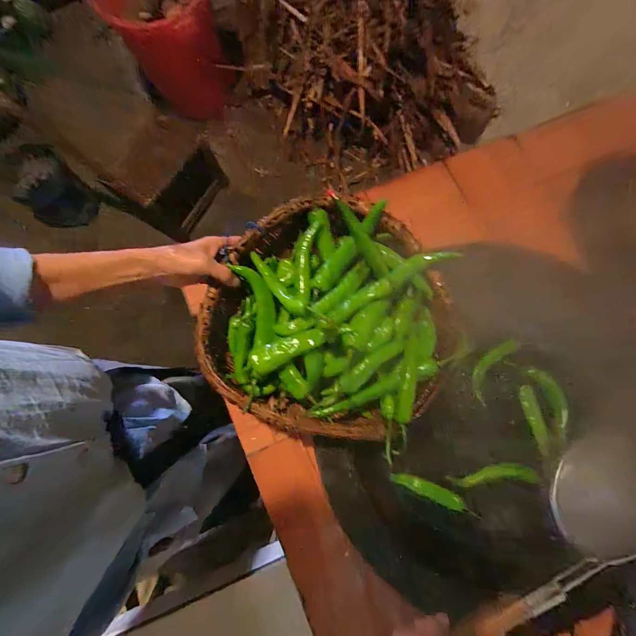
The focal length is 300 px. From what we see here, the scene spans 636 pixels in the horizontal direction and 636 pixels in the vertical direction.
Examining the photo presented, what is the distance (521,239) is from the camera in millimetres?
666

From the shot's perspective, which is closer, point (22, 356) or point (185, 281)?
point (22, 356)

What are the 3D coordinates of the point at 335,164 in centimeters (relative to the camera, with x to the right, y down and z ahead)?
(2.4, -21.0, 41.2)

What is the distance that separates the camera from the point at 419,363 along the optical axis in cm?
44.7

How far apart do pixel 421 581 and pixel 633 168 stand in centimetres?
79.5

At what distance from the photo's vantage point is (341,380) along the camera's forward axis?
42.1 cm

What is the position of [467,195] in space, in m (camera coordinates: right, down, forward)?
(0.321, -0.261, 0.645)

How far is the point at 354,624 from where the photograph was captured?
48.7 centimetres

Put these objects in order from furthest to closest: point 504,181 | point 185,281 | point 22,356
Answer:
point 504,181
point 185,281
point 22,356

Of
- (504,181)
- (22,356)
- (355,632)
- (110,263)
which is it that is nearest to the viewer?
(22,356)

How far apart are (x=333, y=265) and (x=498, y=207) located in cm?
43.9

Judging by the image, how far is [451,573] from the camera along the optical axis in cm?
51.5

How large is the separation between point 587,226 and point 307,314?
59.6cm

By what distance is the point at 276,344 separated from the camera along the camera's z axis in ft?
1.356

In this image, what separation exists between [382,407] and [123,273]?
393mm

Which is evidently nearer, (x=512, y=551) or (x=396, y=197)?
(x=512, y=551)

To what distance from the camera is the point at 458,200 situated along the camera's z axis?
0.655 metres

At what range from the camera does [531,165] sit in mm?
569

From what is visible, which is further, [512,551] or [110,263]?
[512,551]

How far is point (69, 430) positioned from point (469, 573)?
623mm

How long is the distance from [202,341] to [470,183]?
607 mm

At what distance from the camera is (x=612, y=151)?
510 millimetres

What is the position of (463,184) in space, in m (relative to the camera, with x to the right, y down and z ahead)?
(0.303, -0.278, 0.629)
